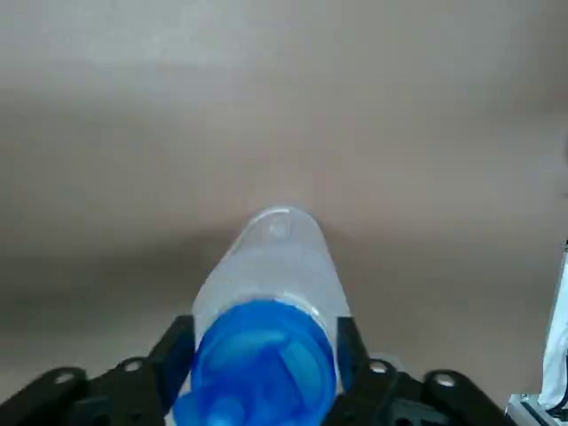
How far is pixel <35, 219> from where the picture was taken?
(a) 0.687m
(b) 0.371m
b
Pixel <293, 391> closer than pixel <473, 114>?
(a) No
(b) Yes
b
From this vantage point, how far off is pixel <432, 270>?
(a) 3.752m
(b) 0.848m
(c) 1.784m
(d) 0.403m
d
